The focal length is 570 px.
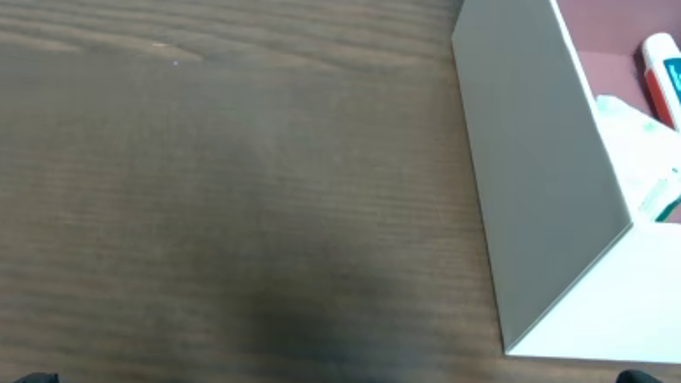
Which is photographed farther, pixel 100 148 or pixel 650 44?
pixel 650 44

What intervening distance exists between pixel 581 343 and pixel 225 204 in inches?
5.94

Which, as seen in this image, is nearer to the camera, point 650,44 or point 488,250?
point 488,250

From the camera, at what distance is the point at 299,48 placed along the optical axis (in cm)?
31.2

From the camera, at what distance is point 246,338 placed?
0.210 m

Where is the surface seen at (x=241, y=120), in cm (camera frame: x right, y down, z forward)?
(-4.8, -3.4, 27.4)

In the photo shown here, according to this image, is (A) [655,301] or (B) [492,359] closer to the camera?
(A) [655,301]

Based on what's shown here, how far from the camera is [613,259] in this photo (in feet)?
0.519

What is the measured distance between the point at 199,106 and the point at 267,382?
140mm

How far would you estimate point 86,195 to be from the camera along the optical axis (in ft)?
0.782

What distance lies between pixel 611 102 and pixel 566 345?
12.4 centimetres

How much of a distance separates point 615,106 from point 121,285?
23.2cm

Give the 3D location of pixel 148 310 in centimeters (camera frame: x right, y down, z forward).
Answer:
(-7.3, 4.5, 21.2)

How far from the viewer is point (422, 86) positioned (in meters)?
0.304

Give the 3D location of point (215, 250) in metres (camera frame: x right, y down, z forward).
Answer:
(-0.051, 0.024, 0.231)

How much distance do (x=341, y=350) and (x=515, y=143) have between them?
0.341 feet

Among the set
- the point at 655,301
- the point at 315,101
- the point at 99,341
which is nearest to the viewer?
the point at 655,301

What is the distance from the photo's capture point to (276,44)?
31.1 cm

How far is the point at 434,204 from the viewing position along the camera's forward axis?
0.258 m

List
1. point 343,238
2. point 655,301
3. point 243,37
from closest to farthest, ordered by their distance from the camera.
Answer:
point 655,301, point 343,238, point 243,37

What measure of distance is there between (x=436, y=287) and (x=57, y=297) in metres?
0.147

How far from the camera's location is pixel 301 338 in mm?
213

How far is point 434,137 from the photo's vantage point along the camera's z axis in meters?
0.283
